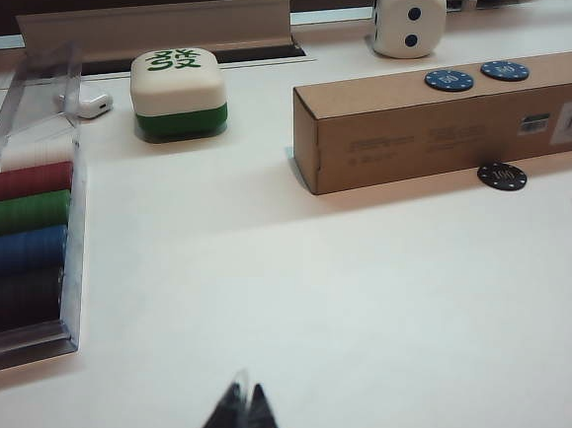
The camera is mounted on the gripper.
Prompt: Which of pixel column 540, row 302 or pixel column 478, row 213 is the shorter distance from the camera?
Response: pixel column 540, row 302

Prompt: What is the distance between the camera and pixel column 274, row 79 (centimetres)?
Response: 55.6

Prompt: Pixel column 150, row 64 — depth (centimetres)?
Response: 43.2

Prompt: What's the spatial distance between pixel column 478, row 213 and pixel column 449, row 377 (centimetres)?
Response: 15.1

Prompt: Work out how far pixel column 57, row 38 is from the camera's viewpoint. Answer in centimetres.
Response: 62.1

